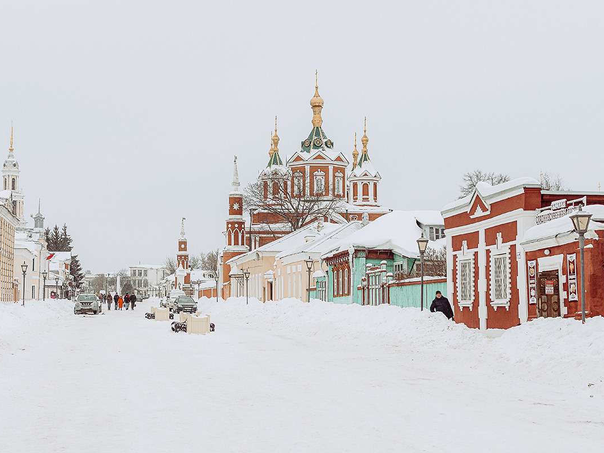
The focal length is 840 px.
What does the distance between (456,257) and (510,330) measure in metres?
10.8

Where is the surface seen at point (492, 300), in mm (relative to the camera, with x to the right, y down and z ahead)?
(6025, 2340, 26736)

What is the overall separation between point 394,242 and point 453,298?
1497 centimetres

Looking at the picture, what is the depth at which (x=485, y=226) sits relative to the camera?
27.5 meters

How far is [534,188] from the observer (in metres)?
24.7

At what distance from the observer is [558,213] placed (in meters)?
23.2

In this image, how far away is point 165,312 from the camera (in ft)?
136

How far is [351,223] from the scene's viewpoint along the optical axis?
61.0 metres

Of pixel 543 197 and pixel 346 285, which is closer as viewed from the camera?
pixel 543 197

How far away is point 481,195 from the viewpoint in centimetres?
2753

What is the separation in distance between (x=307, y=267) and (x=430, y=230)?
786cm

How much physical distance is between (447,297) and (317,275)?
2247cm

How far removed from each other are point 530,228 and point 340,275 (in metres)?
24.7

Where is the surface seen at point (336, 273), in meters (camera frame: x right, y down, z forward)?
(2.03, 2.77, 49.53)

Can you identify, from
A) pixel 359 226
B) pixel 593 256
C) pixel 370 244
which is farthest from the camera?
pixel 359 226

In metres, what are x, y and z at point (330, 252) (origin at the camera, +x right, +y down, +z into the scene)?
(1.74, 1.58, 51.84)

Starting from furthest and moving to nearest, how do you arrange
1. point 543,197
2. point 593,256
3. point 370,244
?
point 370,244 → point 543,197 → point 593,256

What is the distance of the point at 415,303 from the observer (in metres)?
34.7

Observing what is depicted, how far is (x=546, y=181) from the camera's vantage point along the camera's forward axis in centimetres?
7788

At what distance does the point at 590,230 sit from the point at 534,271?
3.76 meters

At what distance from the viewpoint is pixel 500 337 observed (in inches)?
781

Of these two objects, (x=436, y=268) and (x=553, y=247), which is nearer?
(x=553, y=247)

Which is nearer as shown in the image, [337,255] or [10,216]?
[337,255]
